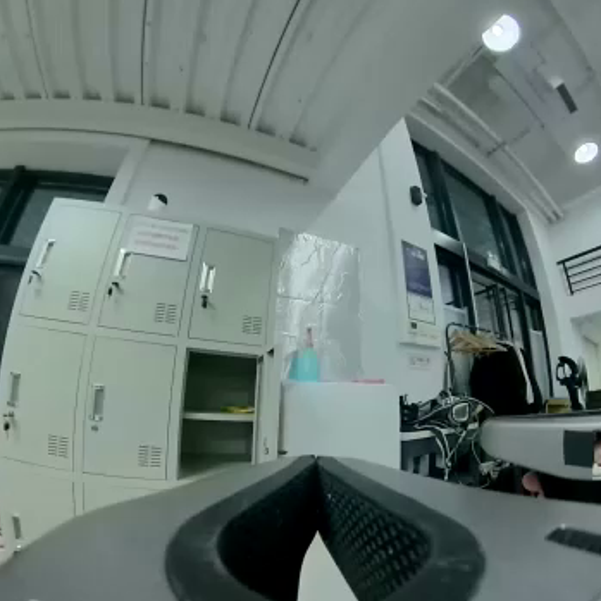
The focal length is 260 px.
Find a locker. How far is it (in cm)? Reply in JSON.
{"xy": [235, 274], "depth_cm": 100.0}
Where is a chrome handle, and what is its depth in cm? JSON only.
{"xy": [97, 390], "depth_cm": 70.3}
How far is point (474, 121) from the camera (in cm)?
270.3
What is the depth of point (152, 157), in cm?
131.5
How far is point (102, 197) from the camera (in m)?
1.331
